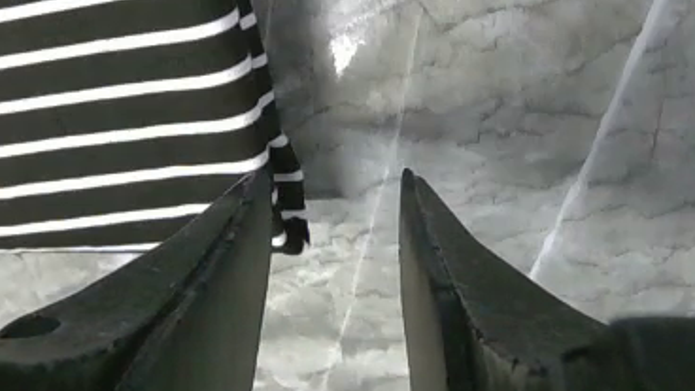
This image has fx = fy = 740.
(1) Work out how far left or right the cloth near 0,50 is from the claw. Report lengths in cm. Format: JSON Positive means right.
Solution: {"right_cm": -7.2}
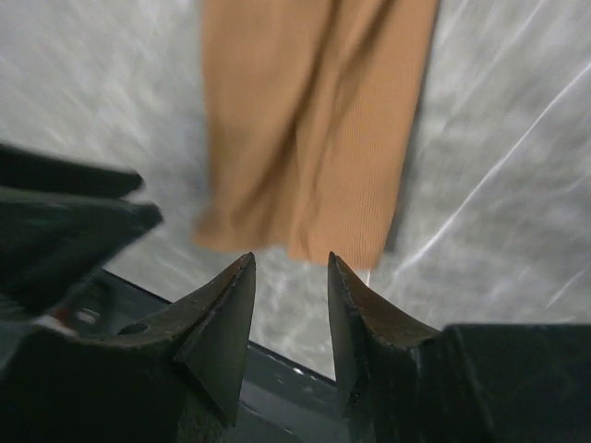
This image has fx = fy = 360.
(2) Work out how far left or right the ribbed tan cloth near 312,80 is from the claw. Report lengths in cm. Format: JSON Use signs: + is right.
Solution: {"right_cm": 1.0}
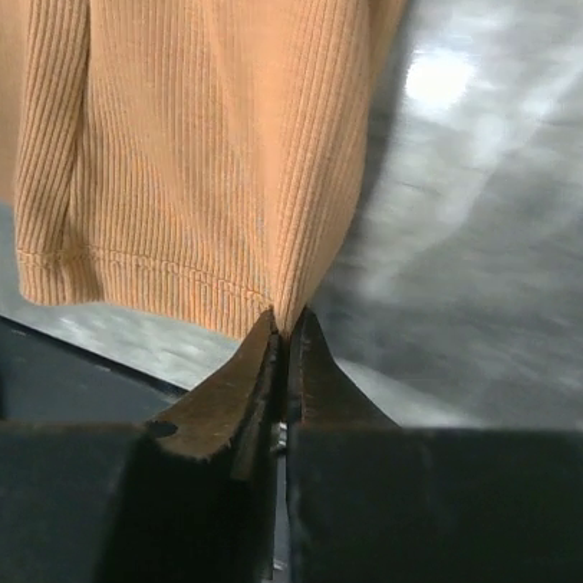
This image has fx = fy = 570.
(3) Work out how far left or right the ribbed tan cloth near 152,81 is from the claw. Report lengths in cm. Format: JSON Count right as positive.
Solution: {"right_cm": -3.2}
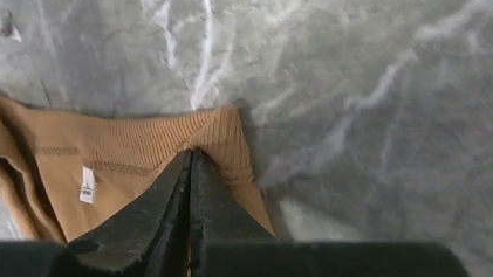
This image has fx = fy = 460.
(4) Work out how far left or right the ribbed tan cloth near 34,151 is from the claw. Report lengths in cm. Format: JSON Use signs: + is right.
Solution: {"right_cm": -8.1}
